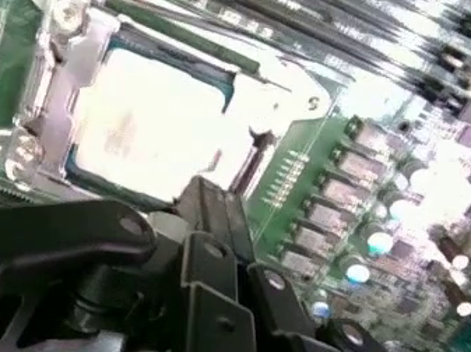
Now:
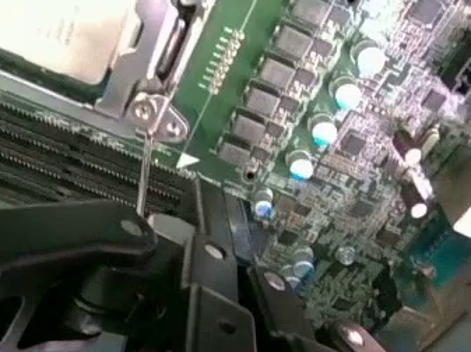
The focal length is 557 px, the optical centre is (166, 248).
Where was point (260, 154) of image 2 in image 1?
[318, 260]
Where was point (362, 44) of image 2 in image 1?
[412, 164]
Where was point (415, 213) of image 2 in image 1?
[461, 311]
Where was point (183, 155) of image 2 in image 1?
hidden
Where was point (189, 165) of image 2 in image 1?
hidden
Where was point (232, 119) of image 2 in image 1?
[294, 229]
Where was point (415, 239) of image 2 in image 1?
[457, 332]
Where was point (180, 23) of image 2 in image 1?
[254, 149]
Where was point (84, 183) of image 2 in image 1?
hidden
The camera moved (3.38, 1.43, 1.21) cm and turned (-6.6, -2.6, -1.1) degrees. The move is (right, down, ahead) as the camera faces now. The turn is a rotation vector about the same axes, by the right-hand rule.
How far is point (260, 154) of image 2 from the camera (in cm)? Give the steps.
Match in image 1: (318, 260)
Lens distortion: small
Corrected for the turn = (318, 260) rotated by (6.6, 2.6, 1.1) degrees = (347, 199)
Parallax in x = 347 − 260 = 87 px
Pixels from centre = 347 − 166 = 181 px
Depth = (focal length × move right − pixels from centre × move ahead) / parallax = (557 × 3.38 − 181 × 1.21) / 87 = (1882.66 − 219.01) / 87 = 1663.65 / 87 = 19.1 cm
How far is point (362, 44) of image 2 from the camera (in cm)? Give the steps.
Match in image 1: (412, 164)
Lens distortion: small
Corrected for the turn = (412, 164) rotated by (6.6, 2.6, 1.1) degrees = (452, 100)
Parallax in x = 452 − 362 = 90 px
Pixels from centre = 452 − 166 = 286 px
Depth = (focal length × move right − pixels from centre × move ahead) / parallax = (557 × 3.38 − 286 × 1.21) / 90 = (1882.66 − 346.06) / 90 = 1536.6 / 90 = 17.1 cm
